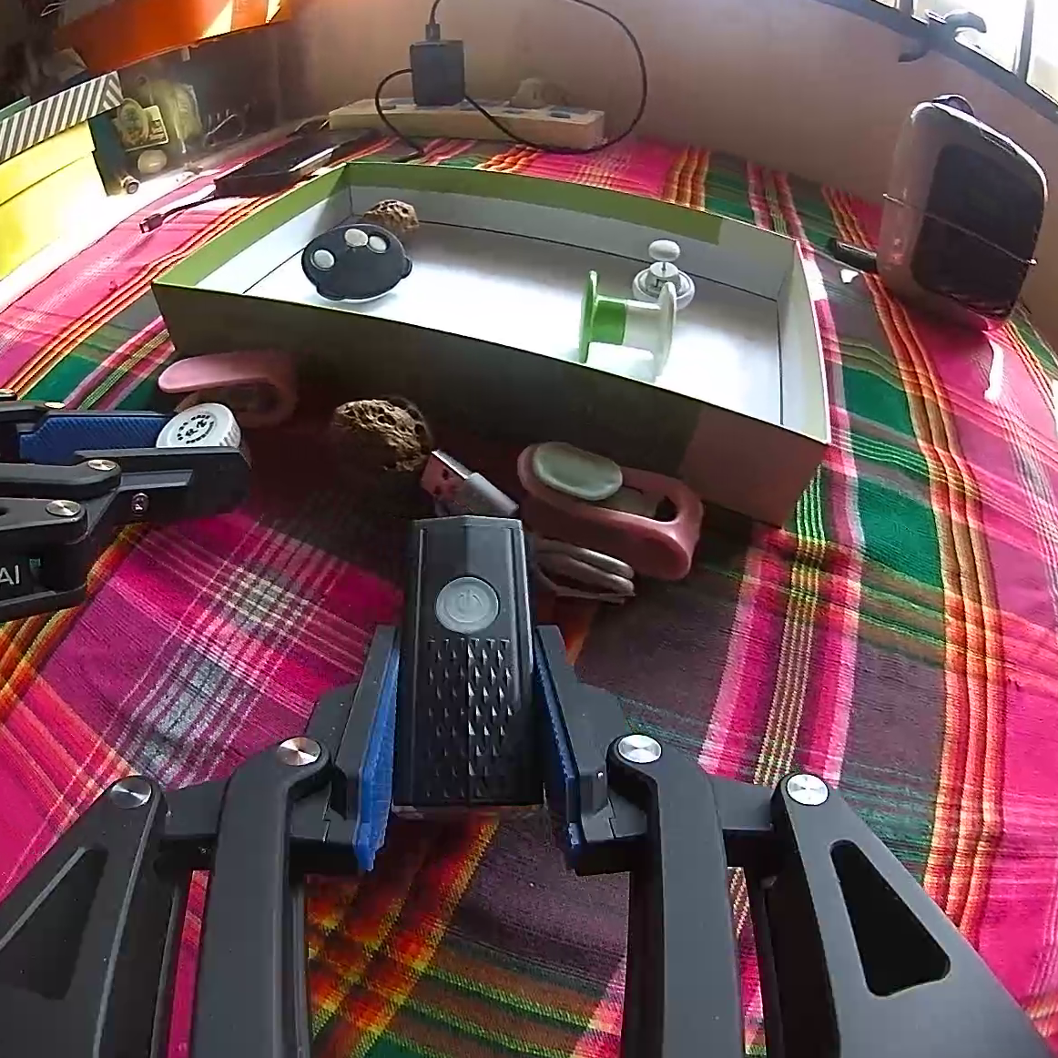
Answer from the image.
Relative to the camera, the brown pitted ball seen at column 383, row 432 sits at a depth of 14.4 centimeters.
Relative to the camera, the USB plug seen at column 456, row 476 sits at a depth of 14.1 centimeters.
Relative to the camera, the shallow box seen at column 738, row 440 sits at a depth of 13.2 centimeters.
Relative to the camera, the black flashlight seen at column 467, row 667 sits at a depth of 10.4 centimeters.
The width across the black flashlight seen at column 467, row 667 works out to 2.6 centimeters.
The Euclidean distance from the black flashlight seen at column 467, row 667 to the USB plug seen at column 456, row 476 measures 5.3 centimeters.
